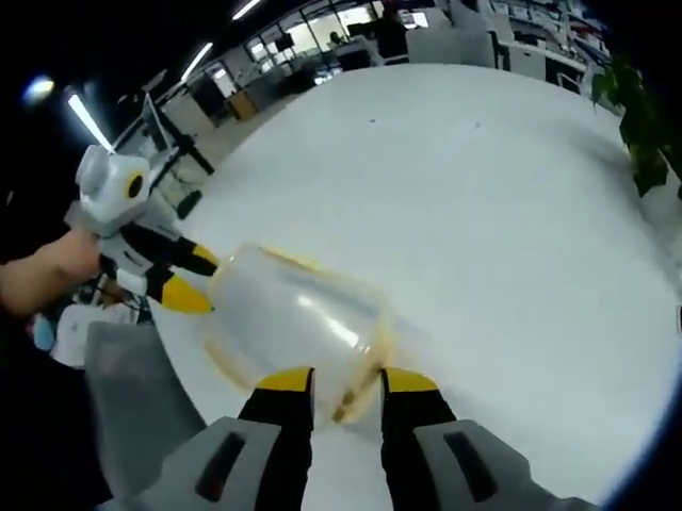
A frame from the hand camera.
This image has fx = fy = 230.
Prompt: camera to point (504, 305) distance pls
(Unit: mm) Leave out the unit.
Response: 168

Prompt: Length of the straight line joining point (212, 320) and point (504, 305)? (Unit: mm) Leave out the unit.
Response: 357

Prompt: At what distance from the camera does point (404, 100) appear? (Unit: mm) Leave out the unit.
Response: 425

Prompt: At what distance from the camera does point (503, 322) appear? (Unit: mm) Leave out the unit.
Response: 162

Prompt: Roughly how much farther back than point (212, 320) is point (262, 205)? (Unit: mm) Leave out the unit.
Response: 93

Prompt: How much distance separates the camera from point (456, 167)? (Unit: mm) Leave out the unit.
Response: 266

